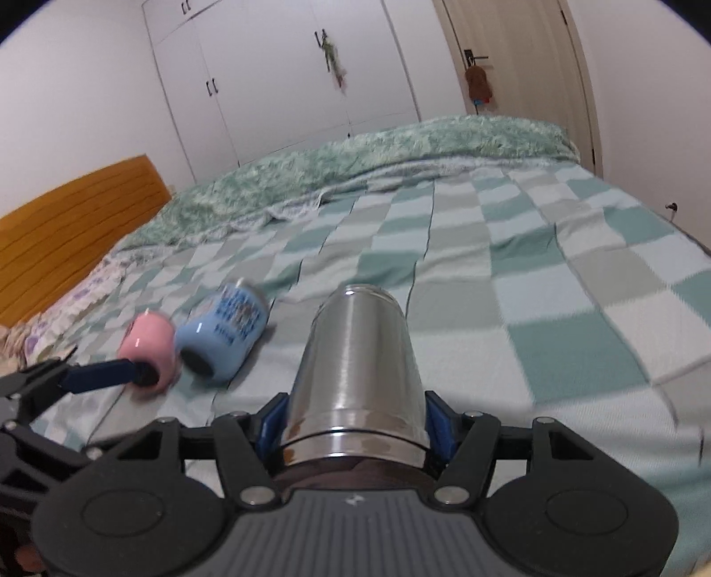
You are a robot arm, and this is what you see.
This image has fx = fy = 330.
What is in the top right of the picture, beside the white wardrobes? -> A light wooden door
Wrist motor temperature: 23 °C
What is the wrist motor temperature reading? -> 23 °C
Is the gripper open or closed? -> Closed around a shiny silver object
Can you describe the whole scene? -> A black gripper is over a bed with a checked cover, with a shiny silver object between its jaws. A pink cup and a blue printed cup lie on the left side of the bed. Behind the bed are white wardrobes and a light wooden door.
am i right that the door seen at [510, 57] is further from camera than the checked bedspread seen at [533, 275] -> Yes.
